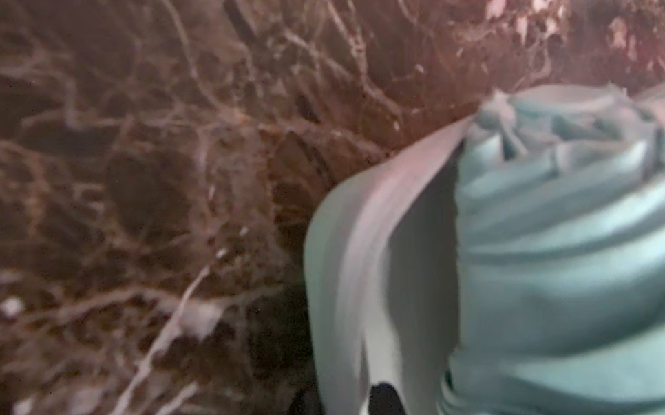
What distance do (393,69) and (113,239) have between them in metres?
0.064

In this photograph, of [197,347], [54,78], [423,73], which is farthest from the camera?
[423,73]

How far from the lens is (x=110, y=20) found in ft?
0.213

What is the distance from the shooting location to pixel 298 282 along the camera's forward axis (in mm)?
95

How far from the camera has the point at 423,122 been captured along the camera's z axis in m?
0.109

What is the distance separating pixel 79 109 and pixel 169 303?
33 mm

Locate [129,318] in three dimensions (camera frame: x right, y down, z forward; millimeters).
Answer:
(-32, 16, 76)

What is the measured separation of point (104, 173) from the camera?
69 millimetres

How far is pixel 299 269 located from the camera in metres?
0.095

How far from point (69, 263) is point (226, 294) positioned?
1.04 inches

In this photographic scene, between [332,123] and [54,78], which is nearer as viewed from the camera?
[54,78]

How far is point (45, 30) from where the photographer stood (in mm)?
61

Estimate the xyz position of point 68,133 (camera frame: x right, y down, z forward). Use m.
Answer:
(-0.037, -0.010, 0.065)

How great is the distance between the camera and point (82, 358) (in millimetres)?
73

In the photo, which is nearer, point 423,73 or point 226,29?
point 226,29

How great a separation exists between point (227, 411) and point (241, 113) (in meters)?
0.051

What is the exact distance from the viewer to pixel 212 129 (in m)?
0.078
